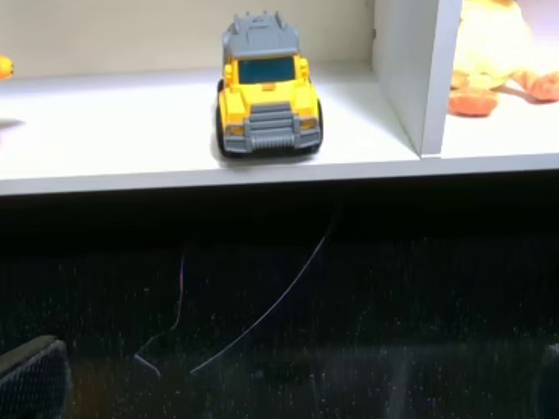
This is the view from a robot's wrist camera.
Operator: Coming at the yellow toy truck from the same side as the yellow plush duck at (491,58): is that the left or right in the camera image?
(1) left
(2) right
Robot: 2
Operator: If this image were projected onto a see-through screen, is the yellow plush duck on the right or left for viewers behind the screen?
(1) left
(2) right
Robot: 1
